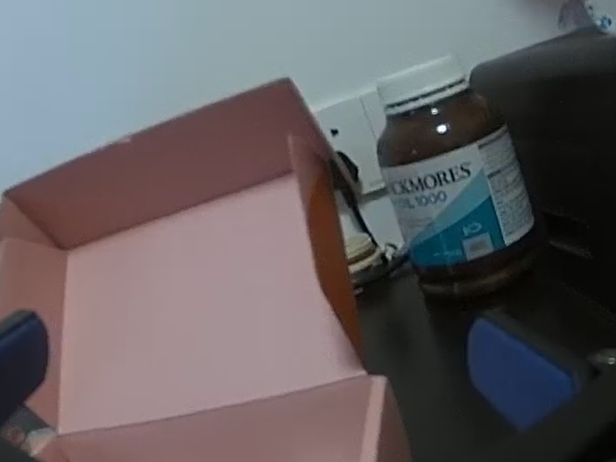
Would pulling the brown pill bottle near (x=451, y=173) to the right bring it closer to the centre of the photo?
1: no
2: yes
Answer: 1
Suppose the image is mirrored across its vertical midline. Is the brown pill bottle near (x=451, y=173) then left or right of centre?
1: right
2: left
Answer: 2
